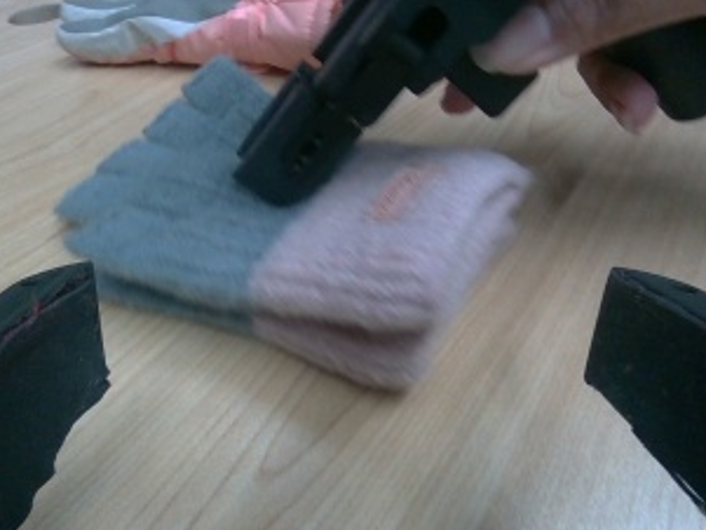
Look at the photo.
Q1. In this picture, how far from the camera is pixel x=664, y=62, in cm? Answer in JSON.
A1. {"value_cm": 16.4}

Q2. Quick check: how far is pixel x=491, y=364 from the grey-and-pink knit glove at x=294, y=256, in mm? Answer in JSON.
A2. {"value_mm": 64}

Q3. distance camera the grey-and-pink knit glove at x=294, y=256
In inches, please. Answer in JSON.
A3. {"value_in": 5.6}

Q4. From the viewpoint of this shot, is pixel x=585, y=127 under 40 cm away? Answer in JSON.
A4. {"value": true}

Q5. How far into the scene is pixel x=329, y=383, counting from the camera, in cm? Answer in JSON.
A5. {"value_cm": 14.4}

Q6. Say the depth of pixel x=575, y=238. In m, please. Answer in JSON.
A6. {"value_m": 0.190}

